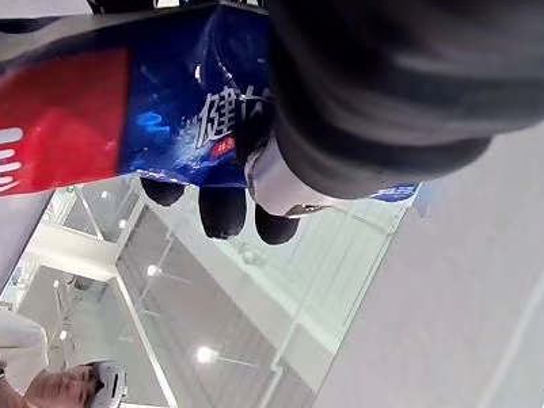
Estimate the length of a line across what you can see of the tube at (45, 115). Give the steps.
Actual span ≈ 3.8 cm
Endpoints: (39, 19), (51, 189)
Apparent span = sqrt((51 - 39)^2 + (189 - 19)^2) = 170 px
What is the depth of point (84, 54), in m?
0.09
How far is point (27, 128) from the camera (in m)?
0.08
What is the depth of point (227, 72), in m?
0.10
